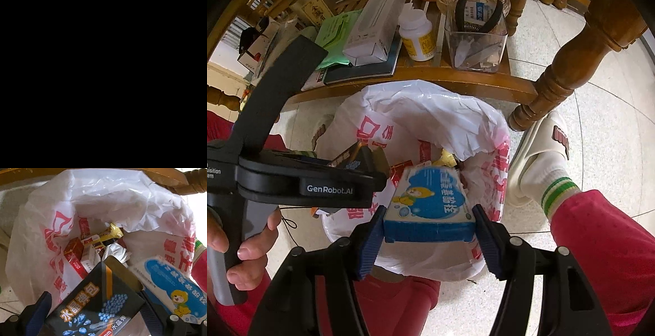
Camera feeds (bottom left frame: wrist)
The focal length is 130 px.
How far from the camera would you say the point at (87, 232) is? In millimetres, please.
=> 321 millimetres.
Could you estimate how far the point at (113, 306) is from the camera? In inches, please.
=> 3.5 inches.
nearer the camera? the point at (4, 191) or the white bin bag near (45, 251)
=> The white bin bag near (45, 251).
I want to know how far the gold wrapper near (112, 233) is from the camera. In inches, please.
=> 10.9 inches.
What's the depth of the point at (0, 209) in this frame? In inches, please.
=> 9.3 inches.
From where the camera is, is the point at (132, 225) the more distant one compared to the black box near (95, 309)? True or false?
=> True.
